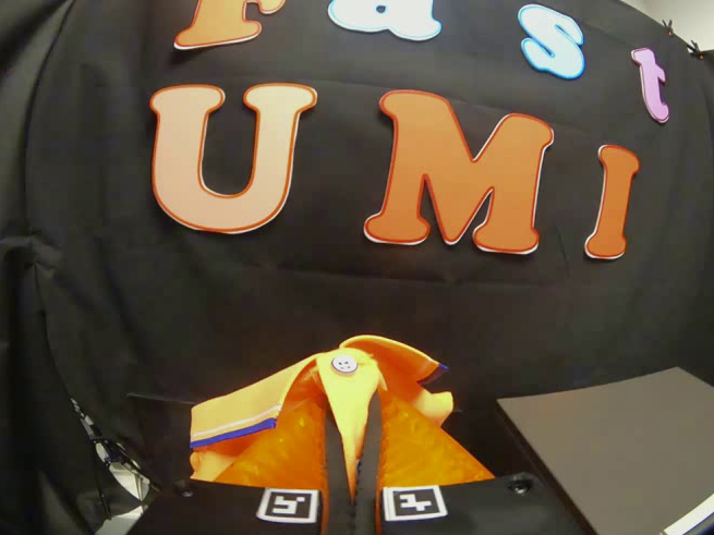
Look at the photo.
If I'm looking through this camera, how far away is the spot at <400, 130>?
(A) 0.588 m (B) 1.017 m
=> A
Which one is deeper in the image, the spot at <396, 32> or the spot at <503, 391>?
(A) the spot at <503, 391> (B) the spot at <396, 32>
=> A
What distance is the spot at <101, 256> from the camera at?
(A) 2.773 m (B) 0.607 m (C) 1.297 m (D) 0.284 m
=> B
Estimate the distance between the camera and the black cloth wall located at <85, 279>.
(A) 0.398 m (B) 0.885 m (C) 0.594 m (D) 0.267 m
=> C
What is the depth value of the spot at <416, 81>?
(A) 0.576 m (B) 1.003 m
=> A
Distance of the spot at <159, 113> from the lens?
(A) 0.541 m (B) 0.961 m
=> A
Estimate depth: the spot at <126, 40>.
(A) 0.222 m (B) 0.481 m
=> B
